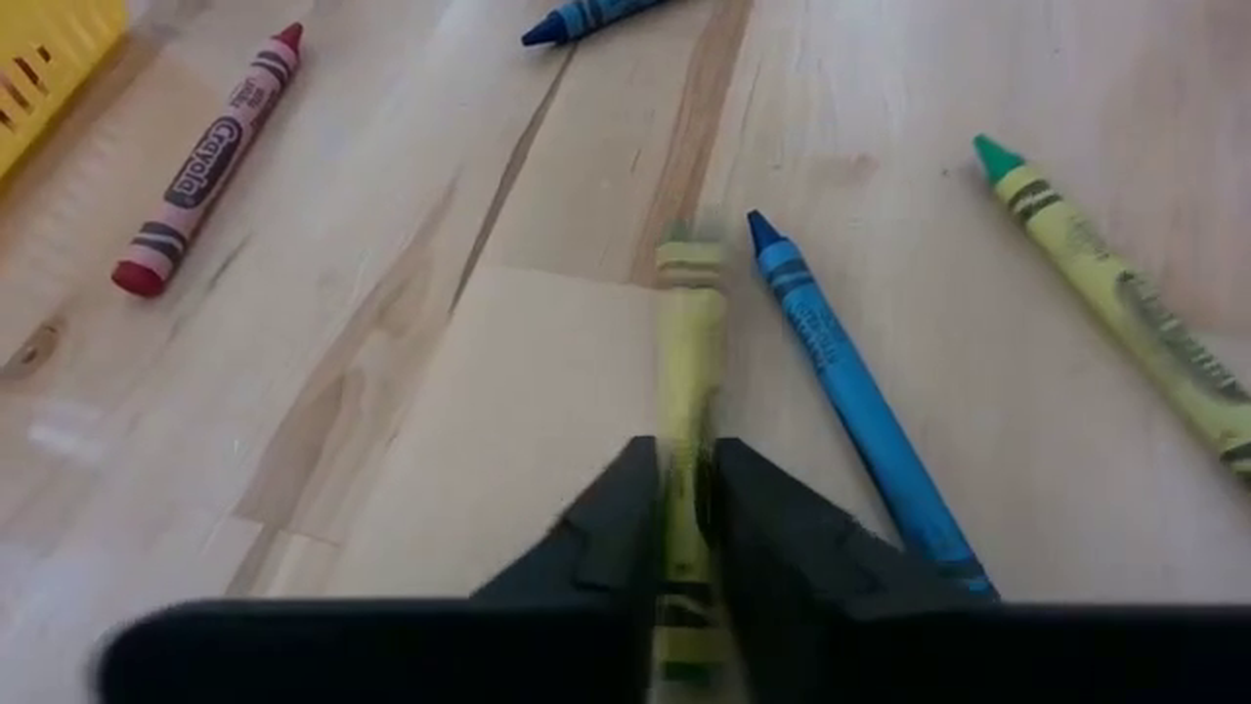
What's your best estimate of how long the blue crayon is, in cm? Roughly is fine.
About 7 centimeters

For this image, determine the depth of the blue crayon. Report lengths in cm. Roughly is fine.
About 10 centimeters

